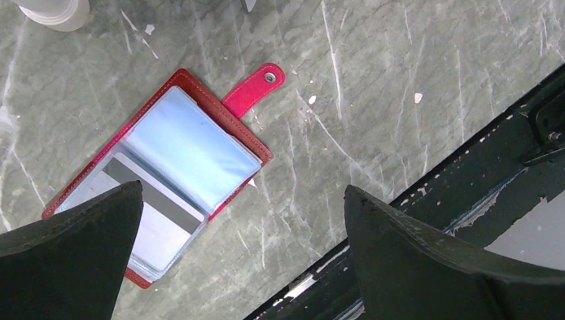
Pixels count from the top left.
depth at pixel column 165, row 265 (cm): 27.4
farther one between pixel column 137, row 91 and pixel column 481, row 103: pixel column 481, row 103
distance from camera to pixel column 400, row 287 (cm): 9.4
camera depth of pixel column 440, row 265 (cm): 7.4
